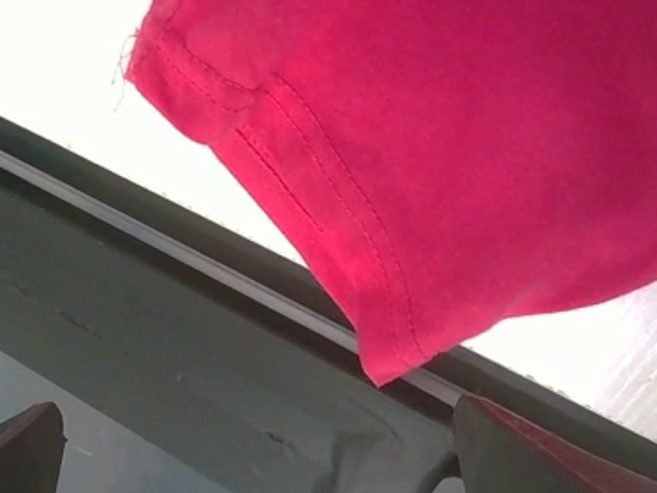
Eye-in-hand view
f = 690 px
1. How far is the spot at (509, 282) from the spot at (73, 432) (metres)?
About 0.304 m.
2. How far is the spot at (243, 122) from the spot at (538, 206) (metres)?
About 0.088 m.
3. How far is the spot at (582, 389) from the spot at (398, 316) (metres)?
About 0.063 m.
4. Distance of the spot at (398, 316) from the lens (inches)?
About 8.8 in.
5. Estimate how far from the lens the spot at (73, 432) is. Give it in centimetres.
About 40.0 cm.
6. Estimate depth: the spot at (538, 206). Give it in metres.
About 0.189 m.
